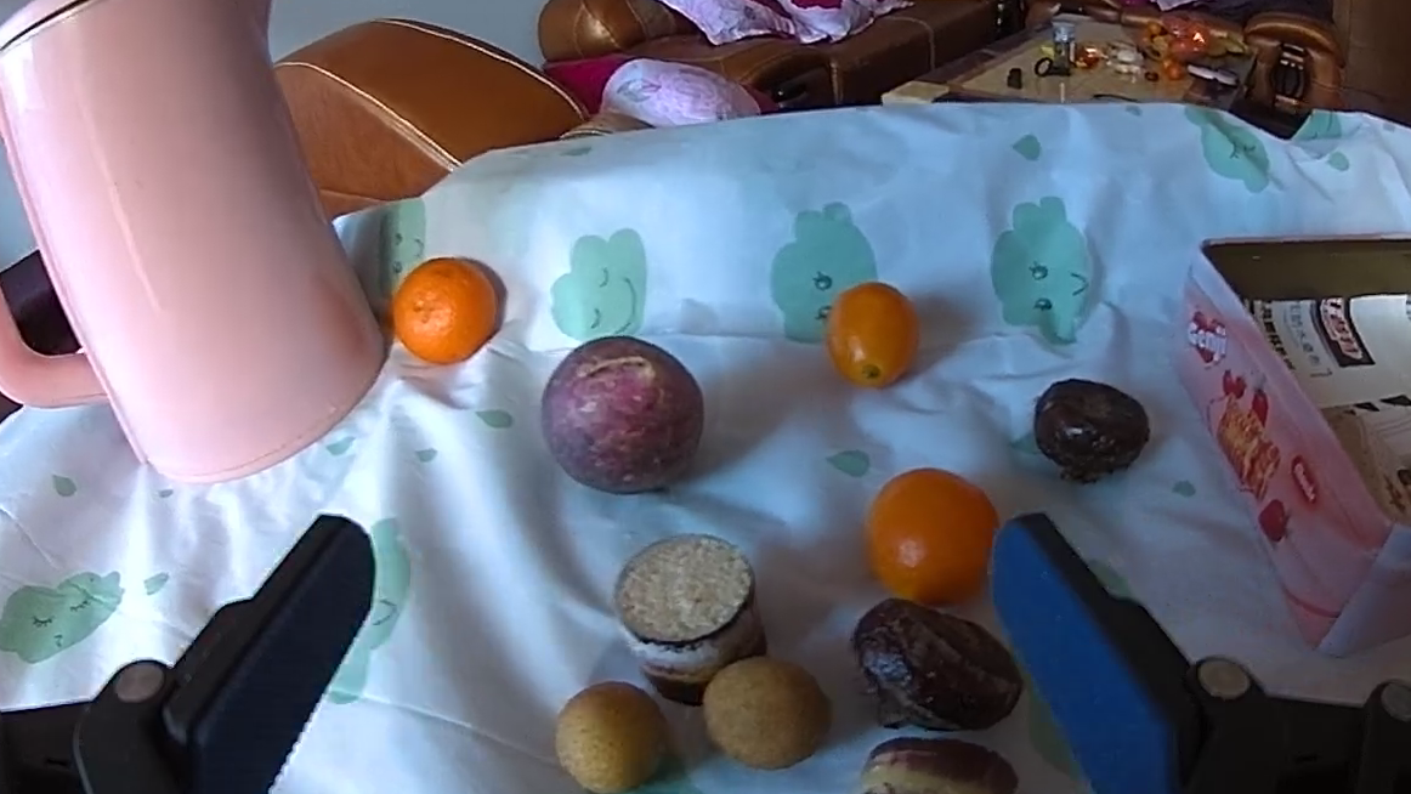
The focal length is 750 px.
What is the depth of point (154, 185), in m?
0.227
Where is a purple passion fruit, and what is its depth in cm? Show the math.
Location: (623, 415)
Endpoints: (542, 415), (704, 415)
Apparent span = 704 - 542 = 162 px
Actual span ≈ 5.0 cm
Distance = focal length × actual span / apparent span = 750 × 5.0 / 162 = 23.1 cm
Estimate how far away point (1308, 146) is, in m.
0.260
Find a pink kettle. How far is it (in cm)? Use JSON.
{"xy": [180, 221], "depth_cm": 23.9}
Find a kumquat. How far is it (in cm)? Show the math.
Location: (872, 333)
Endpoints: (872, 282), (872, 387)
Apparent span = 387 - 282 = 105 px
Actual span ≈ 3.8 cm
Distance = focal length × actual span / apparent span = 750 × 3.8 / 105 = 27.1 cm
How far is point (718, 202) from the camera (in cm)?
31.8
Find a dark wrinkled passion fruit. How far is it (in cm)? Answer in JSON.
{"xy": [1091, 430], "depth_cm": 19.3}
